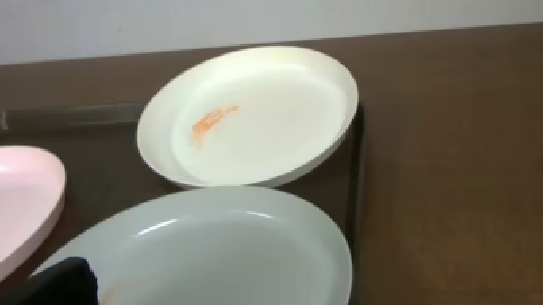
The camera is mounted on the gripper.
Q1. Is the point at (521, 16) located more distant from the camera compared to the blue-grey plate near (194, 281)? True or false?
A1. true

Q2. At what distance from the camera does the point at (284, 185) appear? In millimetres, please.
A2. 396 mm

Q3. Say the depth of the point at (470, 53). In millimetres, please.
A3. 520 mm

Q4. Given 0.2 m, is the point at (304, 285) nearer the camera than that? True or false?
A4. false

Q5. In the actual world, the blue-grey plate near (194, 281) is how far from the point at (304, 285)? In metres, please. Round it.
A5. 0.07 m

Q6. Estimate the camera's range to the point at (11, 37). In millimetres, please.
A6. 691 mm

